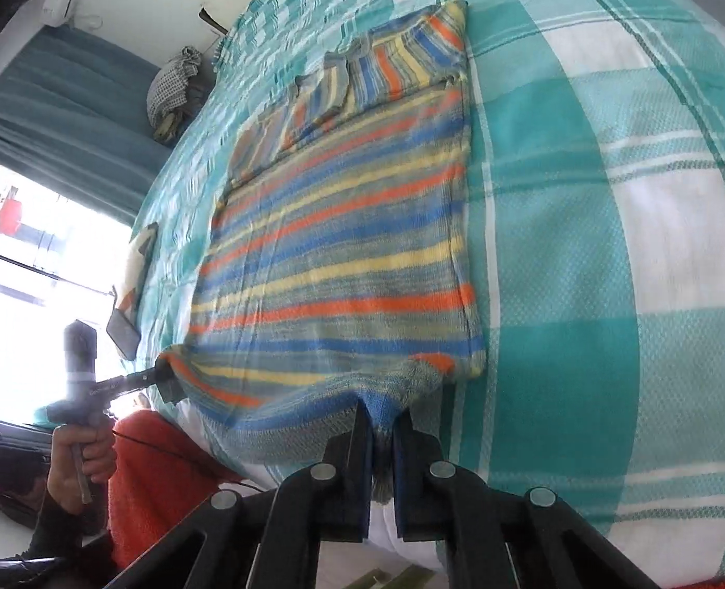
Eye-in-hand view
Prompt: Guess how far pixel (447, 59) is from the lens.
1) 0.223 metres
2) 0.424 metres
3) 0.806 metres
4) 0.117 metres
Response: 1

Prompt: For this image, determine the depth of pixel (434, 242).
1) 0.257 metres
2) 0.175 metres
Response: 2

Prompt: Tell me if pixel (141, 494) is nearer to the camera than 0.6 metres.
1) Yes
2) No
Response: 1

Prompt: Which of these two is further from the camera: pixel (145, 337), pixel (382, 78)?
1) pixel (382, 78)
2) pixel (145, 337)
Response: 2

